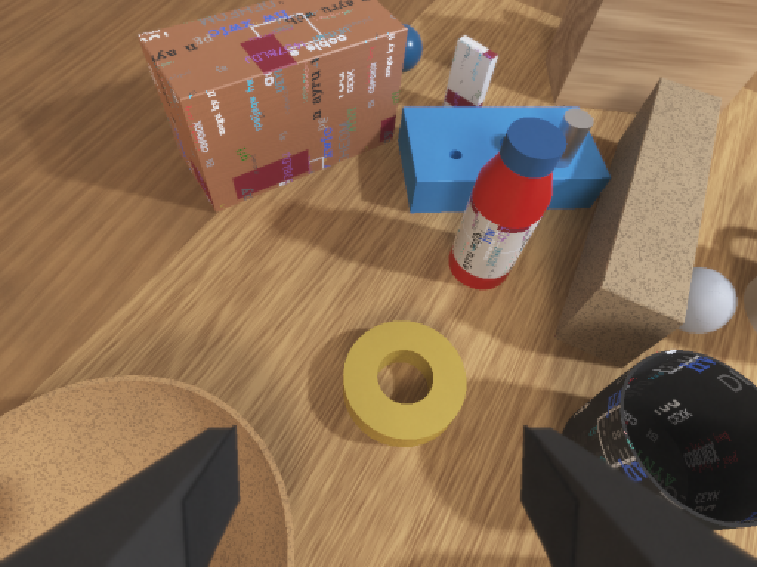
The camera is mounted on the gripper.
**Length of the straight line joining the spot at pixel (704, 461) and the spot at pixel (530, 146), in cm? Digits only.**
19

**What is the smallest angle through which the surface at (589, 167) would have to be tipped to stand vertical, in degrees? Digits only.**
90

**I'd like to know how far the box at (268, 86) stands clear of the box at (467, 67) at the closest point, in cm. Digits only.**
6

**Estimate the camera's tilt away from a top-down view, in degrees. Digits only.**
31

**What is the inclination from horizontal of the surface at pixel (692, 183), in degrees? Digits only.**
0

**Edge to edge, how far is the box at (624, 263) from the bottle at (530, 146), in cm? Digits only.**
4

